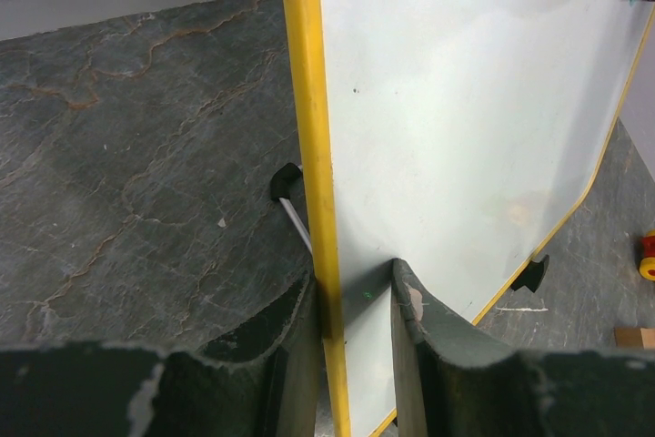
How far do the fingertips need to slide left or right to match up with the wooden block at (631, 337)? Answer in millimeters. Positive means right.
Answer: 274
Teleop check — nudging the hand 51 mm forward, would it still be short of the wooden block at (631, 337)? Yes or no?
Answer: yes
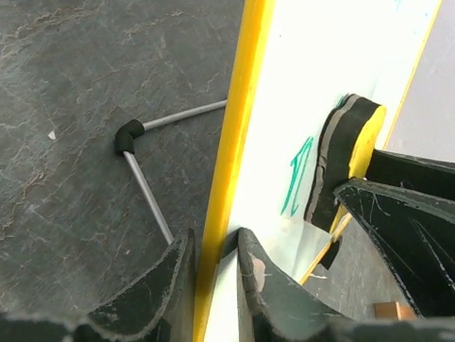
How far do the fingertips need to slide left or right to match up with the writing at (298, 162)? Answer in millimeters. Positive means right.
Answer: 35
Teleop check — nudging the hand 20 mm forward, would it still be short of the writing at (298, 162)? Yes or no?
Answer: yes
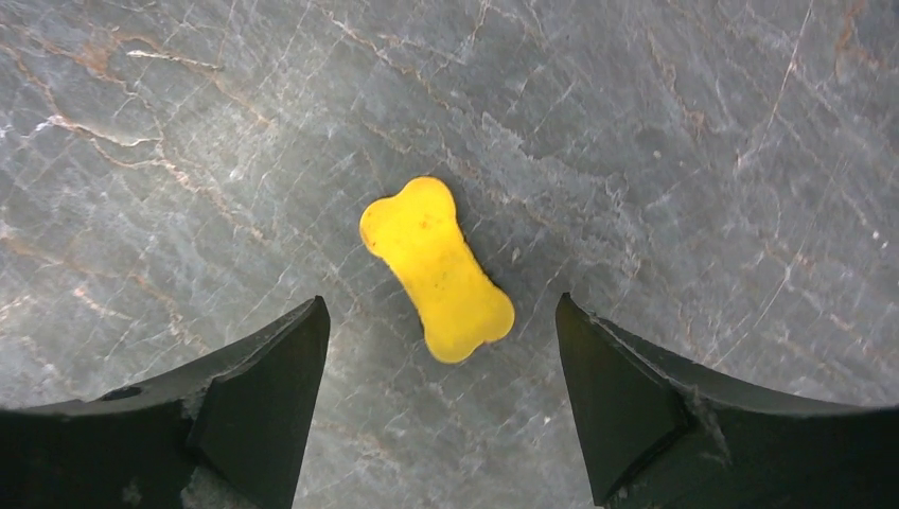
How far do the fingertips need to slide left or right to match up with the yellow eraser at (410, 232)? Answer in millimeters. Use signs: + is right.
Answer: -12
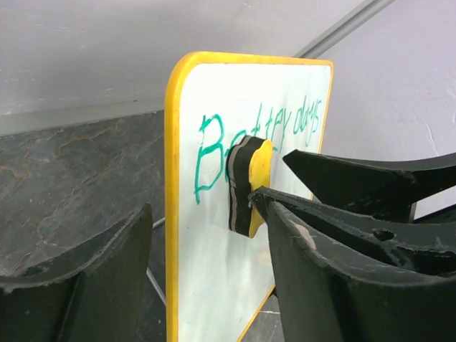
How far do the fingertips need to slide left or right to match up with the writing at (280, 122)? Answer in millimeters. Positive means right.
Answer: 65
